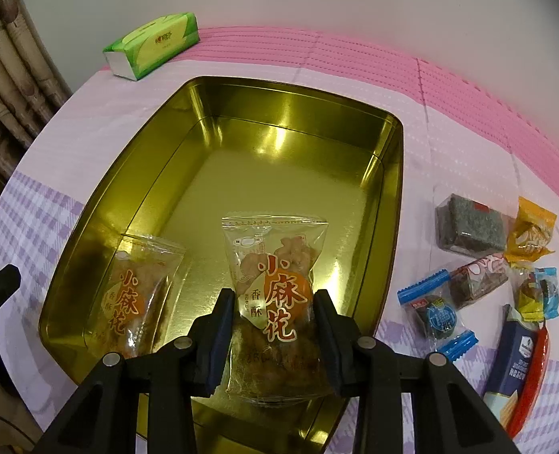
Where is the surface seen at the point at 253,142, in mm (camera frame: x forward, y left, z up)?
(203, 22, 72)

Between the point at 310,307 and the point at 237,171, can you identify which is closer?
the point at 310,307

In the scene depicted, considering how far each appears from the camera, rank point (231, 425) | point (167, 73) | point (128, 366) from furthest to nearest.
point (167, 73), point (231, 425), point (128, 366)

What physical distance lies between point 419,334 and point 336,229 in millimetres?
94

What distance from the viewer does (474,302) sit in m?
0.136

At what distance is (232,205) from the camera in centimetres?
17.8

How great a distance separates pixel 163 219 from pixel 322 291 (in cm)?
13.2

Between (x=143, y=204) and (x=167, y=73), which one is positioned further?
(x=167, y=73)

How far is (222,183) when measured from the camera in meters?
0.187

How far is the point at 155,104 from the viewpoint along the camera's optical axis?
0.791ft

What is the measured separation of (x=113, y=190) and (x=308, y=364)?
0.533 feet

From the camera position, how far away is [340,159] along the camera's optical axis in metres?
0.194

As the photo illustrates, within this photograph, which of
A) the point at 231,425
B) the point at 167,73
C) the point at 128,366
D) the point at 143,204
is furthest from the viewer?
the point at 167,73

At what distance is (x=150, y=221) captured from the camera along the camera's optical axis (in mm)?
171

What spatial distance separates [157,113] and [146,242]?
10.0cm

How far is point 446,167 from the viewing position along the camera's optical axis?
0.633 ft

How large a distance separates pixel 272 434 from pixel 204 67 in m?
0.392

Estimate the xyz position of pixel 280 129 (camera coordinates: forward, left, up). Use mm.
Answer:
(208, -1, 87)

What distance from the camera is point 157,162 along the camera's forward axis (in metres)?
0.180

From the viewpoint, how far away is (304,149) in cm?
19.8

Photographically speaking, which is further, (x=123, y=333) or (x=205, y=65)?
(x=205, y=65)

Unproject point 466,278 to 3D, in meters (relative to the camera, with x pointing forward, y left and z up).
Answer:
(0.121, -0.119, -0.032)

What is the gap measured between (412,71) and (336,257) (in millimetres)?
307
